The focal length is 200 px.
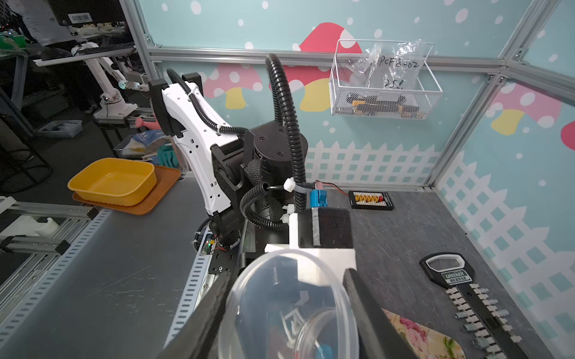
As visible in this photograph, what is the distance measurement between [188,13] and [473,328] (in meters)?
0.999

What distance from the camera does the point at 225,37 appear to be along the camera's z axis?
56.4 cm

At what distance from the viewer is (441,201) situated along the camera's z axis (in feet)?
2.460

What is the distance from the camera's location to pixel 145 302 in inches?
19.15

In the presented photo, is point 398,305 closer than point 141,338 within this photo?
No

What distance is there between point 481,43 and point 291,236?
2.545 ft

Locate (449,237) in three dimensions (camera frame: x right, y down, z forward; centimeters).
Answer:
(52.9, 18.7, 63.7)

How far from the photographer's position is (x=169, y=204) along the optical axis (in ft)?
2.314

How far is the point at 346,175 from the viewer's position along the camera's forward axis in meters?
0.855

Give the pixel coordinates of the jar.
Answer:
[280, 310]

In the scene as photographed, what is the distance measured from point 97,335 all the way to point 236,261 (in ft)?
1.041

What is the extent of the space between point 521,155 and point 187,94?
834 millimetres

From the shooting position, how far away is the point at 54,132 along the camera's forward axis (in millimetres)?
2509

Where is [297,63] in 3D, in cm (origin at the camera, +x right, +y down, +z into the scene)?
(4.1, -29.7, 58.0)

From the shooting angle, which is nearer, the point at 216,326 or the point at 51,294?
the point at 216,326

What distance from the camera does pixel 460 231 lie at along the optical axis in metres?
0.654

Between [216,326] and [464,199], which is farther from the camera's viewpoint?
[464,199]

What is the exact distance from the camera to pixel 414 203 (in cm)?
74.1
